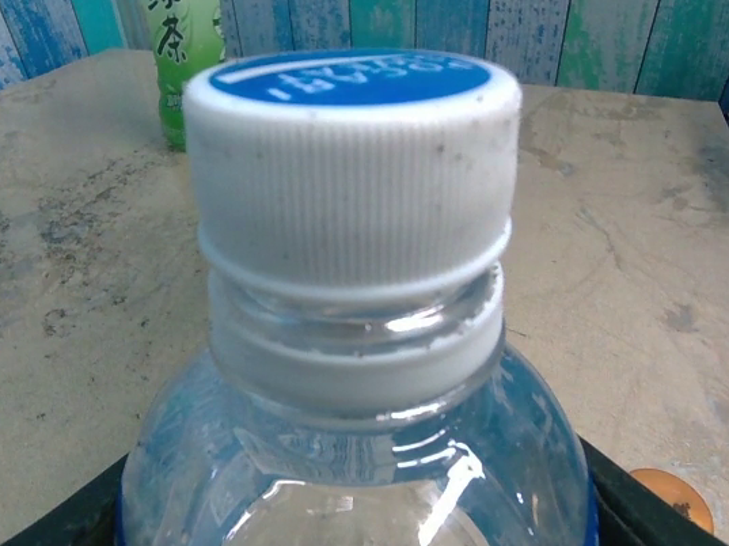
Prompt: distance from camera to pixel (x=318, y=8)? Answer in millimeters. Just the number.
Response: 629

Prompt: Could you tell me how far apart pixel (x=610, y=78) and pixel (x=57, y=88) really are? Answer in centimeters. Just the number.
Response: 59.5

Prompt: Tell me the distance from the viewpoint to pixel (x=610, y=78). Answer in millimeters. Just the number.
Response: 562

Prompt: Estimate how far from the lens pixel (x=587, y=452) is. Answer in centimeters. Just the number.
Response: 7.9

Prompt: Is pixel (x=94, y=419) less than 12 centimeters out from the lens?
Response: no

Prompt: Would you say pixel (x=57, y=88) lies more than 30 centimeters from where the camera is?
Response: yes

